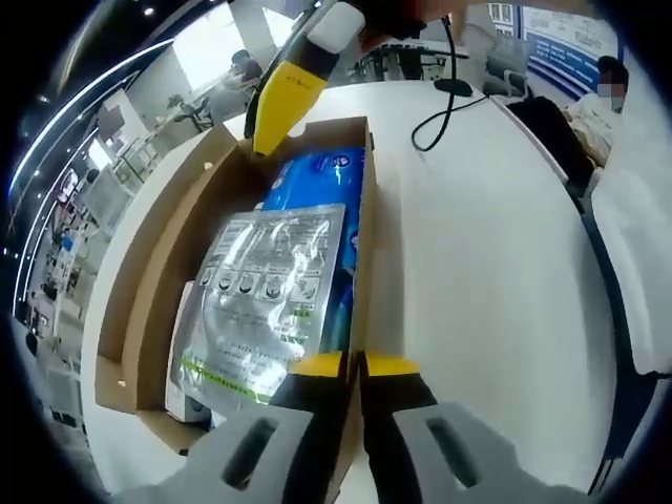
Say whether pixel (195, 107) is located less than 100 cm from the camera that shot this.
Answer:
no
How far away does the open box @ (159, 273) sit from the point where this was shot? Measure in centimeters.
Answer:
13.7 cm
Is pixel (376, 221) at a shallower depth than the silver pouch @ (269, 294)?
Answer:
no
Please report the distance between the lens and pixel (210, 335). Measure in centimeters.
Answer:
12.3 cm
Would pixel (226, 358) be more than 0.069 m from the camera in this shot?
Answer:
yes
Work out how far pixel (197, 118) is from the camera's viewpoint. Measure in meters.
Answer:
2.007 m
